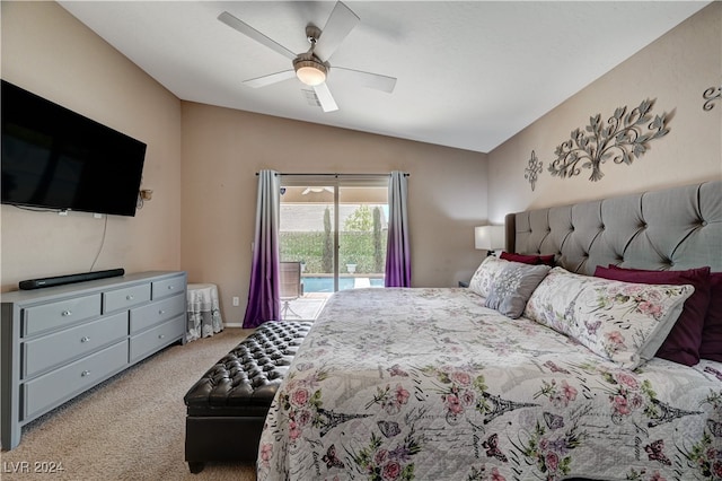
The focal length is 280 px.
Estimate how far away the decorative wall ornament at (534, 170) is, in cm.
270.1
